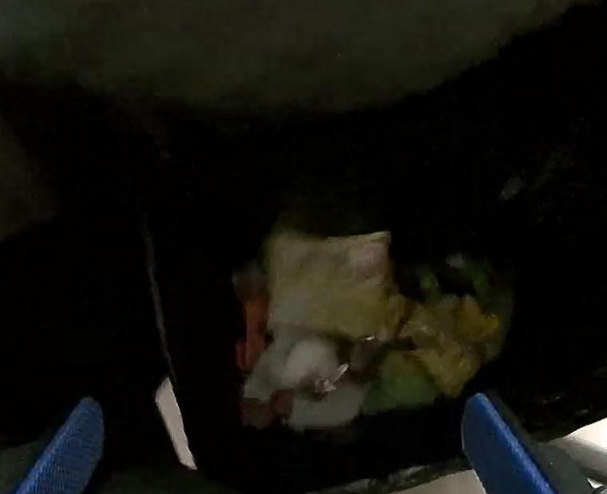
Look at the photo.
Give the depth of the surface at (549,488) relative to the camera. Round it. About 7 cm.
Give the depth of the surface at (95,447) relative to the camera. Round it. About 10 cm.
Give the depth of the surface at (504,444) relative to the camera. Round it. About 9 cm.
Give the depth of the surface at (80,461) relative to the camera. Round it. About 9 cm.
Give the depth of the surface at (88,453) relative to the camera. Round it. About 10 cm.
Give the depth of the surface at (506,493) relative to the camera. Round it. About 9 cm.
